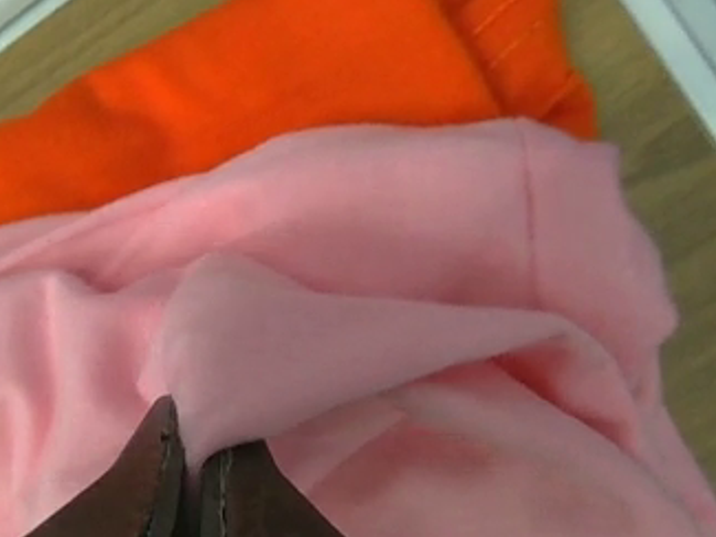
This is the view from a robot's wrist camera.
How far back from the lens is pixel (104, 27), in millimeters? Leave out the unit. 241
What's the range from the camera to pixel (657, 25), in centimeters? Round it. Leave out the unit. 24
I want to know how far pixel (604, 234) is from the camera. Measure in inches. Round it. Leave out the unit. 7
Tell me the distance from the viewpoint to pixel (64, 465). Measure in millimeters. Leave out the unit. 170
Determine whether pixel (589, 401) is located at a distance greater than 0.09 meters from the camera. Yes.
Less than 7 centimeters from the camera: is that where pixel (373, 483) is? No.
